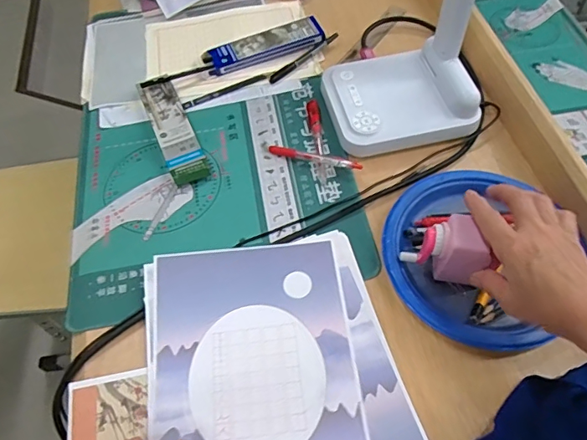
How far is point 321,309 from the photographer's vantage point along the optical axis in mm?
507

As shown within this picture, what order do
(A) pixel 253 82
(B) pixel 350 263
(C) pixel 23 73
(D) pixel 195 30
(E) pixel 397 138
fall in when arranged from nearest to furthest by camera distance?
(B) pixel 350 263, (E) pixel 397 138, (A) pixel 253 82, (D) pixel 195 30, (C) pixel 23 73

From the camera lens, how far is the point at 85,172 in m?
0.626

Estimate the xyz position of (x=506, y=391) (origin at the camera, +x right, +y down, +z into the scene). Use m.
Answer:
(0.206, 0.166, 0.459)

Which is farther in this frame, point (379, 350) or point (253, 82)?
point (253, 82)

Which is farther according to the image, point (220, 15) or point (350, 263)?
point (220, 15)

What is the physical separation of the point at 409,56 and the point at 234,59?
0.253 metres

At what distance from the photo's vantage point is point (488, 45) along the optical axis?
636 millimetres

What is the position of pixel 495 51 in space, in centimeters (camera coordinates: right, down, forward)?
(26.7, -22.3, 62.8)

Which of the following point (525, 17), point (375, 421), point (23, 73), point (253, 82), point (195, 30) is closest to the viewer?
point (375, 421)

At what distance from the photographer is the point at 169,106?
0.657m

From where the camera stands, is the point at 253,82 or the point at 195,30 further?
the point at 195,30

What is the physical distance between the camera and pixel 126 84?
70.9cm

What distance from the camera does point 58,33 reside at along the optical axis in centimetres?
194.5

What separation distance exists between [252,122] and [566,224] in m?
0.408

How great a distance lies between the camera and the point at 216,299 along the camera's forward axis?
0.514 m

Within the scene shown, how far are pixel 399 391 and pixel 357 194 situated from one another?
0.232 meters

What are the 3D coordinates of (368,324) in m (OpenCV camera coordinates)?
(0.078, 0.110, 0.496)

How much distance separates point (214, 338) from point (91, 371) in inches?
5.08

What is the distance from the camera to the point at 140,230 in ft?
1.880

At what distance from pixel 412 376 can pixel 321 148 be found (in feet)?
1.008

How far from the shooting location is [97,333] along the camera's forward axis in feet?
1.671

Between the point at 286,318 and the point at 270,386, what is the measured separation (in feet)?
0.231
